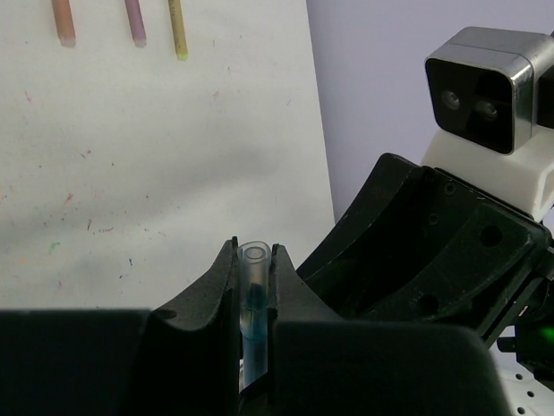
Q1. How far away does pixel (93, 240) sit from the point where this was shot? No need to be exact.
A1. About 29 centimeters.

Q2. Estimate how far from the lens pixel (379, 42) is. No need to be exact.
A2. About 66 centimeters.

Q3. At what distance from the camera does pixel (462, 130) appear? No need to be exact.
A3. About 16 centimeters.

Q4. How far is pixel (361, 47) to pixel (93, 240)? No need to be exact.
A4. About 60 centimeters.

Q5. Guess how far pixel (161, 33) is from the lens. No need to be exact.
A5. About 36 centimeters.

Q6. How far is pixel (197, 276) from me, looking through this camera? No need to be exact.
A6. About 39 centimeters.

